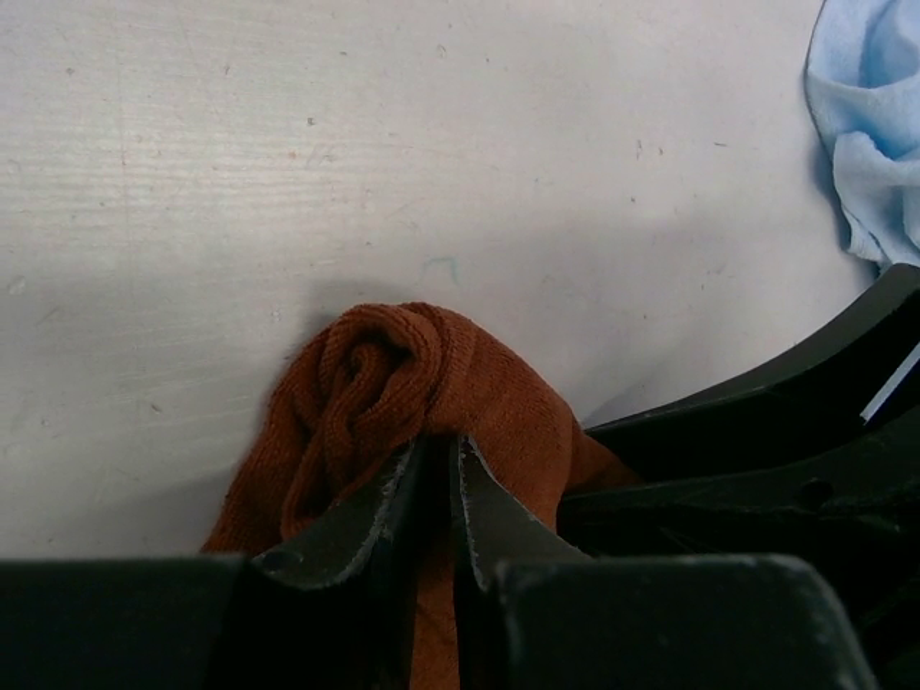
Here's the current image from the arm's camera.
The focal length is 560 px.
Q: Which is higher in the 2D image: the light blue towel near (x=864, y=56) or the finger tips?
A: the light blue towel near (x=864, y=56)
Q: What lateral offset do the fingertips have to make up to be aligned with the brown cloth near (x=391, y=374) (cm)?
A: left by 1
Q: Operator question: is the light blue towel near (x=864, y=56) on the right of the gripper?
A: yes
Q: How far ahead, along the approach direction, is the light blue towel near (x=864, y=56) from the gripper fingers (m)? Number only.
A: 0.25
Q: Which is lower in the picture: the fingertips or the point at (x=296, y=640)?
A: the point at (x=296, y=640)
